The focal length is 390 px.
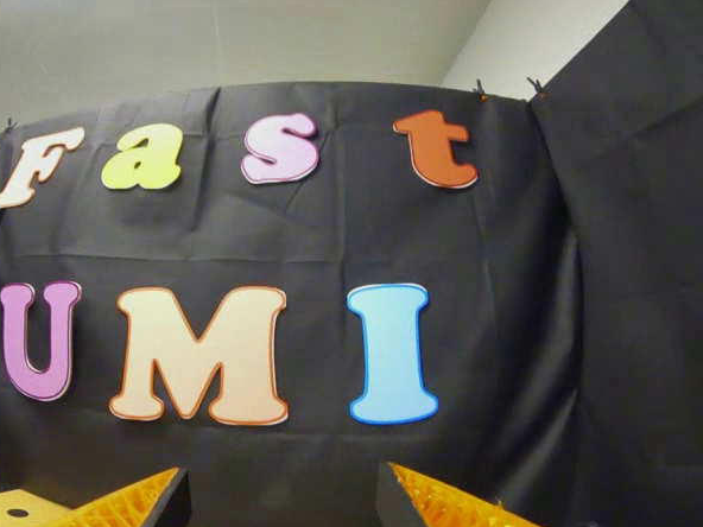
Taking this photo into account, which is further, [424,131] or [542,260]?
[424,131]

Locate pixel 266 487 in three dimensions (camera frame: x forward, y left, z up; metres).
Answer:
(0.589, 0.144, -0.476)

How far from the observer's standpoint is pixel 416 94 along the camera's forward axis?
41.44 inches

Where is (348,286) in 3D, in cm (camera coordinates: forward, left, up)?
(76.8, 0.5, -5.3)

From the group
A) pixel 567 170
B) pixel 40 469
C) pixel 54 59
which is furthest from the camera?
pixel 54 59

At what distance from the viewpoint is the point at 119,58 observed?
6.030ft

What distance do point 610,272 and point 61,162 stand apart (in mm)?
1494

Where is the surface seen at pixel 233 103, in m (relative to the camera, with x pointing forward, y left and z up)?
(0.992, 0.322, 0.542)

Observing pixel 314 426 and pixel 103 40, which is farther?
pixel 103 40

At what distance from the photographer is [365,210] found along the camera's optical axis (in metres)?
0.850

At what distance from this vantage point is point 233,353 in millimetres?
674

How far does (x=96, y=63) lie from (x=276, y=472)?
2.820 m

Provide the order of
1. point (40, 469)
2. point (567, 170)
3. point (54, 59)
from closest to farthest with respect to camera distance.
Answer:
1. point (40, 469)
2. point (567, 170)
3. point (54, 59)

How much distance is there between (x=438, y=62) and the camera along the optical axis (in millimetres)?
2237

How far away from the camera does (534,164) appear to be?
3.150 feet

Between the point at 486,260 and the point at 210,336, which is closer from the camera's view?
the point at 210,336

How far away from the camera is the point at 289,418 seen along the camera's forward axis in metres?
0.641

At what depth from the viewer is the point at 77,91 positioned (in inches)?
79.21

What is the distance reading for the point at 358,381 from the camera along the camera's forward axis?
2.240ft

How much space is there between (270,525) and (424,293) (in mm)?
620

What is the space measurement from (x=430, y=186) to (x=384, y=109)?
31.9 centimetres

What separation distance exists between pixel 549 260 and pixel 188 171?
35.91 inches

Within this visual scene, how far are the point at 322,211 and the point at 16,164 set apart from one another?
1.029 meters
